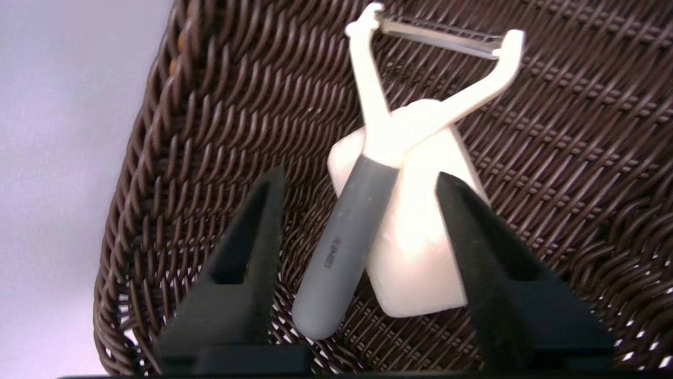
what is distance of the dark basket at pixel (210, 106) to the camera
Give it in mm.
127
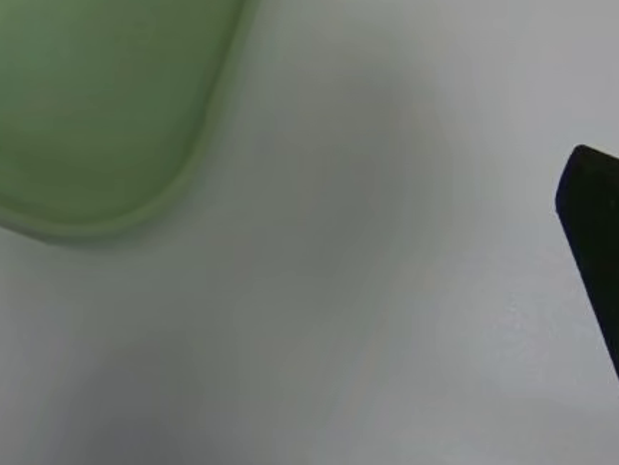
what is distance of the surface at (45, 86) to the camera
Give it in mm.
236
